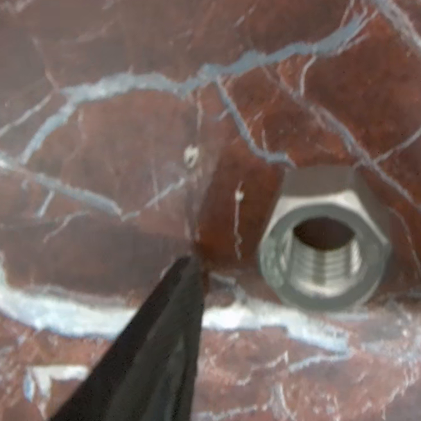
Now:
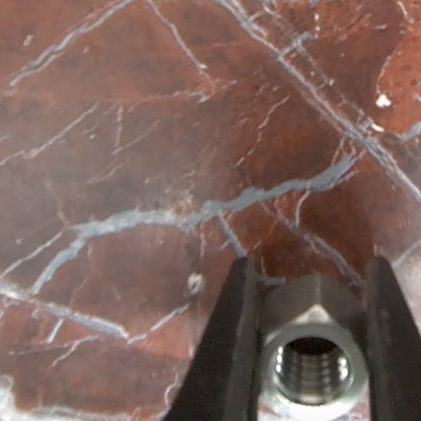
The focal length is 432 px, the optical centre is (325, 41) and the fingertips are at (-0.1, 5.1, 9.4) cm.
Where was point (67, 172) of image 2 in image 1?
[55, 28]
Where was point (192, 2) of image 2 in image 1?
out of view
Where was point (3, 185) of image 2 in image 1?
out of view
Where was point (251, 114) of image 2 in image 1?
out of view
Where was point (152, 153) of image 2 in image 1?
[145, 8]
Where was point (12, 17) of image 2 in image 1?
out of view
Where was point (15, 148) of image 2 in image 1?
out of view
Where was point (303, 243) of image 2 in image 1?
[308, 115]
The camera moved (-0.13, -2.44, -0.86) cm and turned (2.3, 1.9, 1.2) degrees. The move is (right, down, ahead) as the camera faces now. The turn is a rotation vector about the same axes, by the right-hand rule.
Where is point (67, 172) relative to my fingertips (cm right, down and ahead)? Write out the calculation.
Same point in image 1: (55, 28)
Lens distortion: small, but non-square pixels can throw off triangulation
Depth by eye: about 9.4 cm
Right of the camera = (x - centre x) * depth / focal length = (67 - 325) * 9.4 / 432 = -5.6 cm
Down from the camera = (y - centre y) * depth / focal length = (172 - 41) * 9.4 / 432 = 2.9 cm
From the fingertips = (right, down, depth) - fingertips = (-5.6, 2.9, 9.4) - (-0.1, 5.1, 9.4) = (-5.5, -2.2, 0.0) cm
Between the fingers? no
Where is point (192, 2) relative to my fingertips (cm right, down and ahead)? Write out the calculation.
Same point in image 1: out of view, so can't triangulate
Depth by eye: about 8.7 cm
Right of the camera = (x - centre x) * depth / focal length = (192 - 325) * 8.7 / 432 = -2.7 cm
Down from the camera = (y - centre y) * depth / focal length = (2 - 41) * 8.7 / 432 = -0.8 cm
From the fingertips = (right, down, depth) - fingertips = (-2.7, -0.8, 8.7) - (-0.1, 5.1, 9.4) = (-2.6, -5.9, -0.7) cm
Between the fingers? no
